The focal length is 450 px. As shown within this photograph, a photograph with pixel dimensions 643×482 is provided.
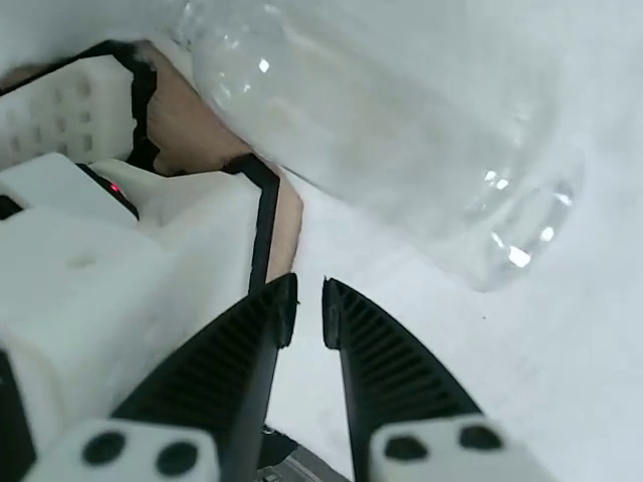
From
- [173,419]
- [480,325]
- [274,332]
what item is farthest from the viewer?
[480,325]

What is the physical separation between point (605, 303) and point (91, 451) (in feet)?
0.490

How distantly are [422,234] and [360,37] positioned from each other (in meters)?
0.068

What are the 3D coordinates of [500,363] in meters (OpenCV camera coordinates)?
(0.063, 0.045, 0.167)

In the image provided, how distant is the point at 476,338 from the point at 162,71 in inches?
5.84

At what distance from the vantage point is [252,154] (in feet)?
0.549

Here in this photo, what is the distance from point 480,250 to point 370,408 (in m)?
0.085

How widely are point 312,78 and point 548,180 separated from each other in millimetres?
83

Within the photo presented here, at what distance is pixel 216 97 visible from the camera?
0.161m

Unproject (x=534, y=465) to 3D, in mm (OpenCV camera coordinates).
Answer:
(32, 35, 72)

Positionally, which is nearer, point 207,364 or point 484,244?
point 207,364

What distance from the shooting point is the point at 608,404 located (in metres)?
0.160

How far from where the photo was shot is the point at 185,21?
153 mm

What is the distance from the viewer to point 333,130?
0.157 meters

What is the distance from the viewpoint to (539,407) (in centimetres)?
16.8

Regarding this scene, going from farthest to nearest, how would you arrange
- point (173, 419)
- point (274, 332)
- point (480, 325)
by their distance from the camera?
point (480, 325), point (274, 332), point (173, 419)

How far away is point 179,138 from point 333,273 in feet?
0.256

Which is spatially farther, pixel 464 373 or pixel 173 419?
pixel 464 373

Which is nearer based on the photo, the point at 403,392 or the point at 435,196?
the point at 403,392

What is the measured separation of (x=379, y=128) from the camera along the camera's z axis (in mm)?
152

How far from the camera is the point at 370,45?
0.468ft

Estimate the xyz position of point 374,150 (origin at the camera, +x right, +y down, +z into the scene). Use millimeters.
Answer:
(15, -31, 156)

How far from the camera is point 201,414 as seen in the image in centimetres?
8.6
